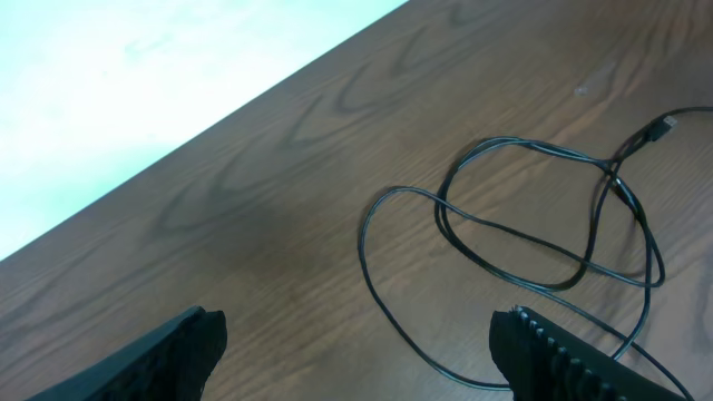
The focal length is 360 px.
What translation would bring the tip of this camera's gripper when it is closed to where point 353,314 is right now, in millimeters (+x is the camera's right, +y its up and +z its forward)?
(-5, -89, 294)

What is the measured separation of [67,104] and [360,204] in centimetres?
33.7

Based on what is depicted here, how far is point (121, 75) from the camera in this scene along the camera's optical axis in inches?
15.59

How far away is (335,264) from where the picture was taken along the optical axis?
41.5cm

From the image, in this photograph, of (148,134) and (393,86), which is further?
(393,86)

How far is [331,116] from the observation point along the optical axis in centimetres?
50.9

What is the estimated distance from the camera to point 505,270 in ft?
1.297

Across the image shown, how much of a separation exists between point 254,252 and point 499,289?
281 millimetres

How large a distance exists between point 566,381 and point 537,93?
505mm

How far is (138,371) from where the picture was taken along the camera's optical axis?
6.5 centimetres

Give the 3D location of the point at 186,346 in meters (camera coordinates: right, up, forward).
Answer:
(-0.040, -0.034, 0.082)

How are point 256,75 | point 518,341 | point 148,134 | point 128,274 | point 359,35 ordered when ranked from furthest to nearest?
point 359,35
point 256,75
point 148,134
point 128,274
point 518,341

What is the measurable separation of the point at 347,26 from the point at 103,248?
46.0cm

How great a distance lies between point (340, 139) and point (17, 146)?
35.6 cm

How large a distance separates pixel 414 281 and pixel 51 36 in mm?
430

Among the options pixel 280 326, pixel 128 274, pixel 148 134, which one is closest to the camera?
pixel 280 326

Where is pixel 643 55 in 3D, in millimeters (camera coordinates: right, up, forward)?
(401, 205, 505)

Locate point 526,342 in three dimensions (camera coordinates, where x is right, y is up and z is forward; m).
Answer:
(0.039, -0.033, 0.083)

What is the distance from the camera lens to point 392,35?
567 mm

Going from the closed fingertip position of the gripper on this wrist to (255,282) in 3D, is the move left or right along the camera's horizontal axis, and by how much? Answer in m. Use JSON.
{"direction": "left", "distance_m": 0.118}

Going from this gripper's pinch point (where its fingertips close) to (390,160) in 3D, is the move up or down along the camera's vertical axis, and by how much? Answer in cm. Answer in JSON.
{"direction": "up", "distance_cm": 8.5}

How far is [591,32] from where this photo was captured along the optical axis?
531mm

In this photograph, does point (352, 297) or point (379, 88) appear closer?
point (352, 297)

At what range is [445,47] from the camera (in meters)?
0.546

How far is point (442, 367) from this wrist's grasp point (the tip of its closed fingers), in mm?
307

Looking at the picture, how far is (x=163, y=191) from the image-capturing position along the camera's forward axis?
0.481 meters
